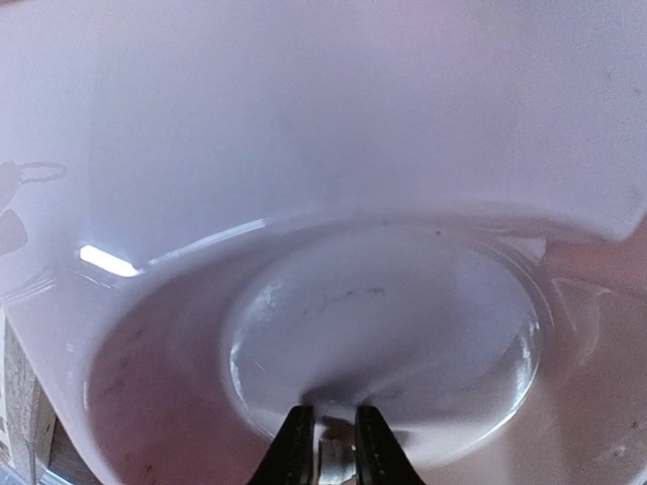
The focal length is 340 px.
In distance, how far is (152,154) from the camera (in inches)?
2.78

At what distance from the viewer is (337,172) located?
71 millimetres

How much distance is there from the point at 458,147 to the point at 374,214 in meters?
0.023

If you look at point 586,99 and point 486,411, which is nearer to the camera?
point 586,99

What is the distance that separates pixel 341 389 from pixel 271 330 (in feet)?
0.084

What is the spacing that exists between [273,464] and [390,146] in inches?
2.87

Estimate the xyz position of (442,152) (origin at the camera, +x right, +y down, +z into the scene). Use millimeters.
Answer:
(24, -18, 68)

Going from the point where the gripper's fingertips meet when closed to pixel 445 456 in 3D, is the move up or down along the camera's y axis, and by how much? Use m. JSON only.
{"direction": "down", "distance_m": 0.018}

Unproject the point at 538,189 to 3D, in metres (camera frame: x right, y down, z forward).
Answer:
(0.048, -0.012, 0.068)

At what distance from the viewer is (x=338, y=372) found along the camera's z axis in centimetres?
8.5

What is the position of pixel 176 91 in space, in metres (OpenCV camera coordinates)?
(-0.033, -0.033, 0.066)

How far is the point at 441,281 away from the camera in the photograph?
0.250 ft

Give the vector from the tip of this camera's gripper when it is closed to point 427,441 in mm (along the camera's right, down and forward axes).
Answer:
(30, 9, 1)

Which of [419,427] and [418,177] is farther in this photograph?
[419,427]

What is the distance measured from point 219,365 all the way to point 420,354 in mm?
54

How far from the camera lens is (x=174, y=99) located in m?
0.066

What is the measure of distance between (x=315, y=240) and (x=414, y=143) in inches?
1.17

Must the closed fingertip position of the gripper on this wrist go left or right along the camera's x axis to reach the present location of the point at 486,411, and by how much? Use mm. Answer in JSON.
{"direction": "right", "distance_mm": 47}

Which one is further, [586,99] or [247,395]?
[247,395]

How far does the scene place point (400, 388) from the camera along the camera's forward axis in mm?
87

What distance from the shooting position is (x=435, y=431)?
0.092 metres

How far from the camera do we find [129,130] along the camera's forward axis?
2.71 inches

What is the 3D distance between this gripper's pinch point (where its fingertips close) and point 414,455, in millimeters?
32

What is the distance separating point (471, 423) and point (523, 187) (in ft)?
0.239

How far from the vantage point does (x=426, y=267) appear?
0.247 feet
